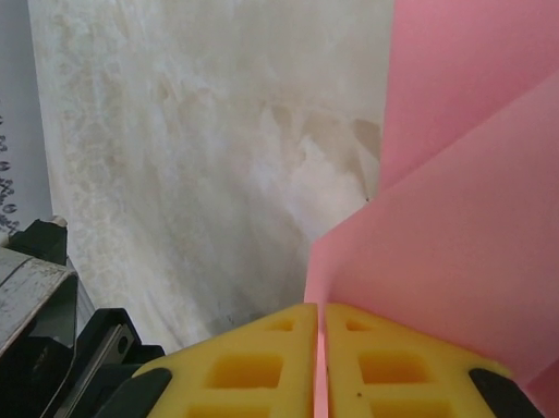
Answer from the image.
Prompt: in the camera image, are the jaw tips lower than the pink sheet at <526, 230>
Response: yes

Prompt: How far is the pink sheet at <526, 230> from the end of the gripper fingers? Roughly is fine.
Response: ~5 cm

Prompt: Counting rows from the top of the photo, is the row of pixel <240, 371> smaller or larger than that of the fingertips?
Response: larger

